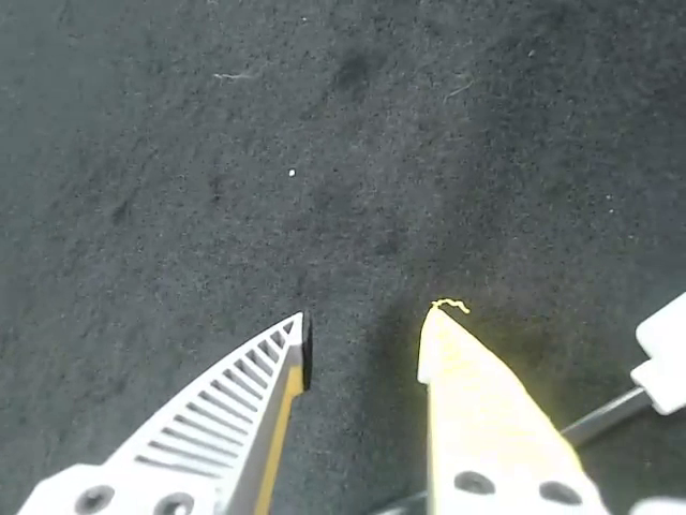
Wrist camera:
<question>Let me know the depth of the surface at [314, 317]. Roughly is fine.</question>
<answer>Approx. 15 cm</answer>
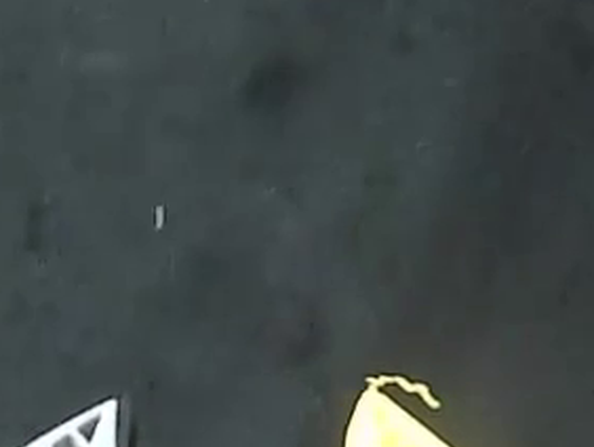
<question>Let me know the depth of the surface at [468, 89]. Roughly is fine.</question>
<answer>Approx. 21 cm</answer>
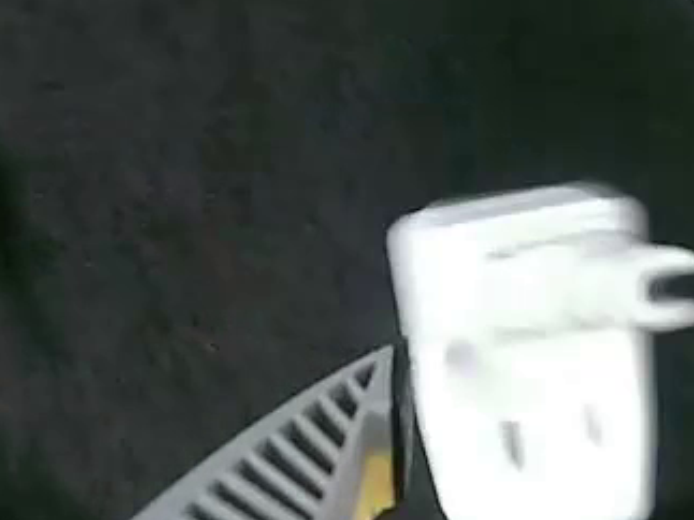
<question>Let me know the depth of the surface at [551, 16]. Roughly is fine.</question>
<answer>Approx. 14 cm</answer>
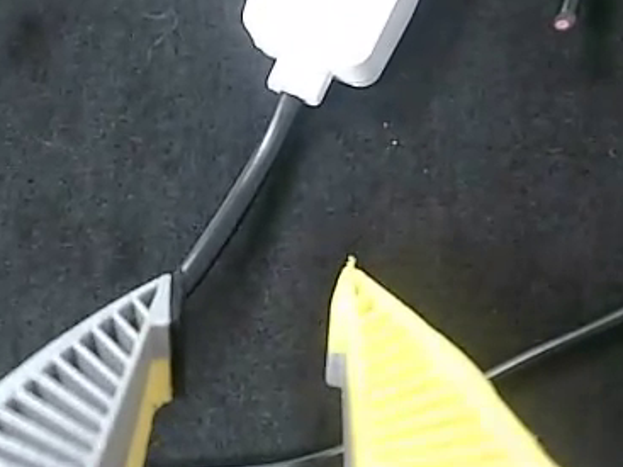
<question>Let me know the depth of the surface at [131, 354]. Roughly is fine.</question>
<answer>Approx. 11 cm</answer>
